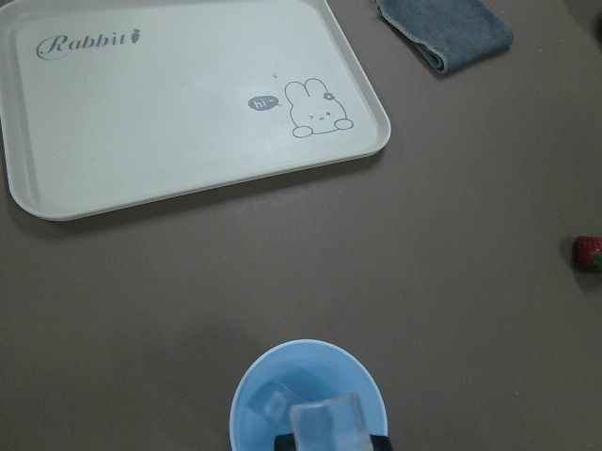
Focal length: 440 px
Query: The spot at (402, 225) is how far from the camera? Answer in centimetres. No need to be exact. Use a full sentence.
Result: Along the camera's viewing axis, the spot at (402, 225) is 37 centimeters out.
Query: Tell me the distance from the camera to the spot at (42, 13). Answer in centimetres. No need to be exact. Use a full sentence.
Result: The estimated depth of the spot at (42, 13) from the camera is 38 centimeters.
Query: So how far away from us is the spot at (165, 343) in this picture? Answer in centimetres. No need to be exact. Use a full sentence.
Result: The range from the camera to the spot at (165, 343) is 29 centimeters.
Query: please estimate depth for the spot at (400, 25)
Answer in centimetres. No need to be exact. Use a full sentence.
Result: The spot at (400, 25) has a depth from the camera of 47 centimeters.
